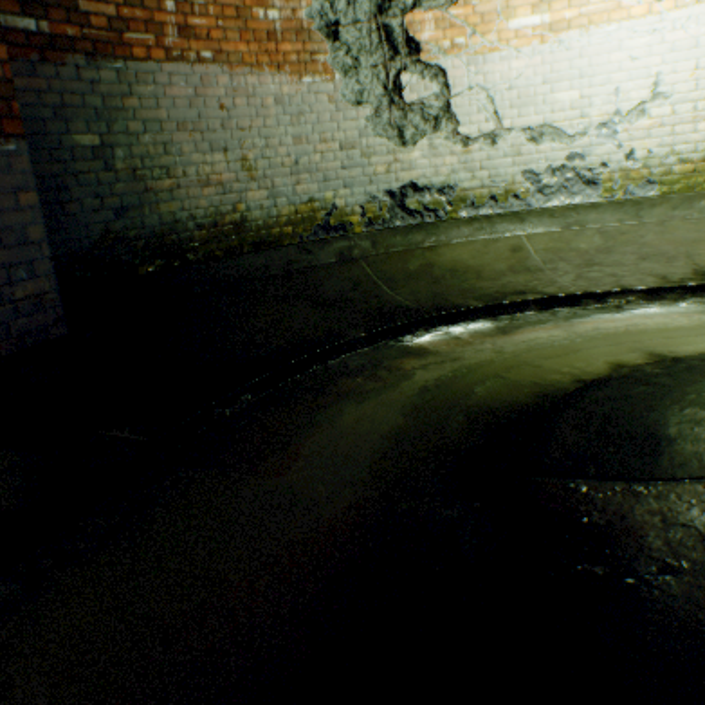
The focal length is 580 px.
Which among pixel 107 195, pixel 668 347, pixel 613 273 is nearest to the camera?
pixel 668 347

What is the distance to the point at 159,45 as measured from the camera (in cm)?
434

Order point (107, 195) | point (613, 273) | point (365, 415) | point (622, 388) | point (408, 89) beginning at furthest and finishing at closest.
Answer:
point (408, 89) → point (613, 273) → point (107, 195) → point (365, 415) → point (622, 388)

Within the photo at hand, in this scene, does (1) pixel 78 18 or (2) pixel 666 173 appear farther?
(2) pixel 666 173

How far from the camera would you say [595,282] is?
16.7 ft

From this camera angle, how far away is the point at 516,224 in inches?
239

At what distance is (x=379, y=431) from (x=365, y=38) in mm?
4234

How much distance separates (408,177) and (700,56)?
2.78 m

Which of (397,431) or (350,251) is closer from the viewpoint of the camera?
(397,431)

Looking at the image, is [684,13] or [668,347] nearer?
[668,347]

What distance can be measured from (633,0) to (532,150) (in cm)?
152

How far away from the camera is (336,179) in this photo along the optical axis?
5.68 meters

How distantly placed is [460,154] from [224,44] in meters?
2.59

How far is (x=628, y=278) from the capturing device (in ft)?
16.7

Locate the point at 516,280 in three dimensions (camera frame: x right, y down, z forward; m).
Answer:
(1.46, -0.67, 5.37)

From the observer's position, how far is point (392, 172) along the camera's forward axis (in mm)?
5871

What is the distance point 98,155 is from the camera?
4044 mm

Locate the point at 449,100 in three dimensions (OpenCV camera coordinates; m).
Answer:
(0.96, -2.55, 5.78)

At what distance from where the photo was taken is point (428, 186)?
5.99 m

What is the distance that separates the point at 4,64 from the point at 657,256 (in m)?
5.29

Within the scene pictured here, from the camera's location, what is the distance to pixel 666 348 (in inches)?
146

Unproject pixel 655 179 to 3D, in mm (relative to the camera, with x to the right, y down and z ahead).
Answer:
(2925, -1710, 5866)

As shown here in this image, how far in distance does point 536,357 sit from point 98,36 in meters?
3.82
